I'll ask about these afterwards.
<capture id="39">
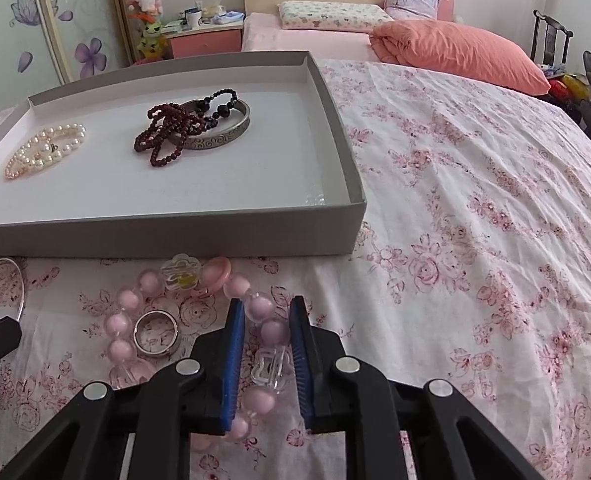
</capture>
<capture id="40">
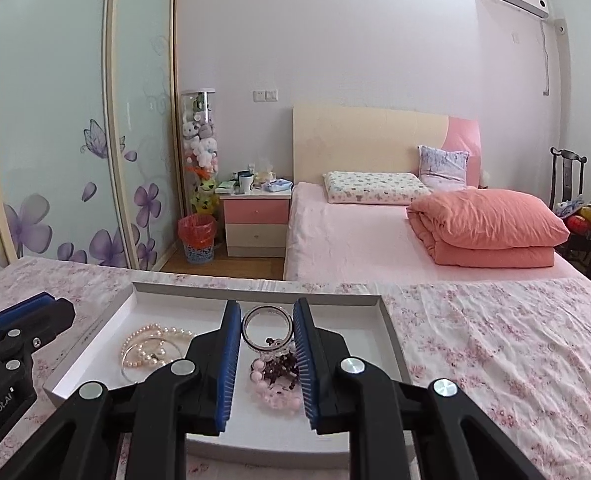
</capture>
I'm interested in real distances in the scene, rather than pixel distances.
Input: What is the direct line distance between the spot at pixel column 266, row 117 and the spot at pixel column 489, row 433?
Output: Approximately 88.7 inches.
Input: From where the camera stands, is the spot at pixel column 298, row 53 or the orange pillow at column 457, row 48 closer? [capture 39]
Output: The spot at pixel column 298, row 53, it seems.
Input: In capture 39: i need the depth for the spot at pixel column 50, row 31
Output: About 32.3 inches.
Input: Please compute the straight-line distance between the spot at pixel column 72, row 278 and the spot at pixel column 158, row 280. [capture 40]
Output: About 6.7 inches, straight-line.
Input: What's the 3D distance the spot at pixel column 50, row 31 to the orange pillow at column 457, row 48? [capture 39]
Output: Around 68.3 inches.
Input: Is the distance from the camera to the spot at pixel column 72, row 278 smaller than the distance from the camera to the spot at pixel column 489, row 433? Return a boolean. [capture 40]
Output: False
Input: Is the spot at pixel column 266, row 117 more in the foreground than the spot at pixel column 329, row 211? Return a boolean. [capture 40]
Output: False
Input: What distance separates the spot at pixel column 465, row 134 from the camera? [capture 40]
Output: 78.9 inches from the camera.
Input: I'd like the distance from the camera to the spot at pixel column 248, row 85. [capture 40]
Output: It's roughly 78.6 inches from the lens.
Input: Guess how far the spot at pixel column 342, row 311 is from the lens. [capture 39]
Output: 5.1 inches, roughly.
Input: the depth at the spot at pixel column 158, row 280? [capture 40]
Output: I'd say 17.4 inches.
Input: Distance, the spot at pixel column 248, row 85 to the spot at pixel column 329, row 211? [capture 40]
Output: roughly 44.8 inches
